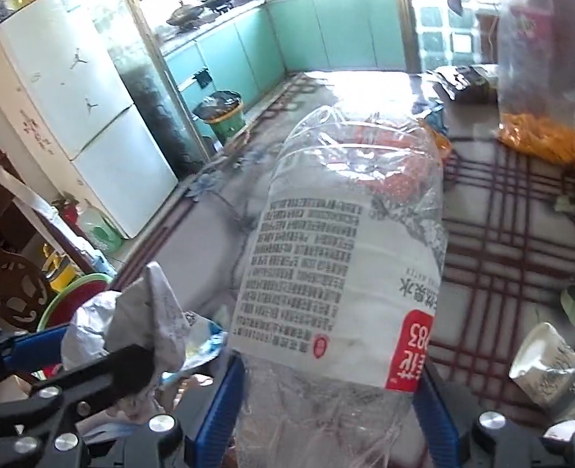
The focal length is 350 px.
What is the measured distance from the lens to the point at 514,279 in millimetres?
260

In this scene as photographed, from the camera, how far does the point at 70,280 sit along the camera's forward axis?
1.791 meters

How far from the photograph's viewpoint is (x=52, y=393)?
84 millimetres

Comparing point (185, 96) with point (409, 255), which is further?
point (185, 96)

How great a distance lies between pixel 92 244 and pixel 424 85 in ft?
6.283

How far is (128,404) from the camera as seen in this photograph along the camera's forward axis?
0.123 m

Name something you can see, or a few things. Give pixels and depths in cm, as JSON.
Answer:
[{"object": "tipped paper cup", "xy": [561, 377], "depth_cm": 15.5}, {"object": "bottle", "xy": [346, 280], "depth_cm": 8.6}, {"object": "wrapper", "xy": [127, 320], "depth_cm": 12.2}]

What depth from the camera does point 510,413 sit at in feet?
0.615

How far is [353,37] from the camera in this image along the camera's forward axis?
2332 mm

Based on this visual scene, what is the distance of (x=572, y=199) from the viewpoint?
0.964 ft

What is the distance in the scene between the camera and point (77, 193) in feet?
5.556

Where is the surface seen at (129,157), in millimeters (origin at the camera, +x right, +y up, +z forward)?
(-876, 433, 1738)

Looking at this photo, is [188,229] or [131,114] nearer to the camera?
[188,229]

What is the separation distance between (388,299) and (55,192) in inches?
90.73

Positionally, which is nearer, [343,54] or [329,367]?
[329,367]

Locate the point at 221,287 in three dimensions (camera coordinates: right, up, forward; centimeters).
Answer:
(-7.2, -5.6, 36.4)

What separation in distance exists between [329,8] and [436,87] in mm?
2240

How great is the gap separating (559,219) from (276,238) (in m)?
0.343
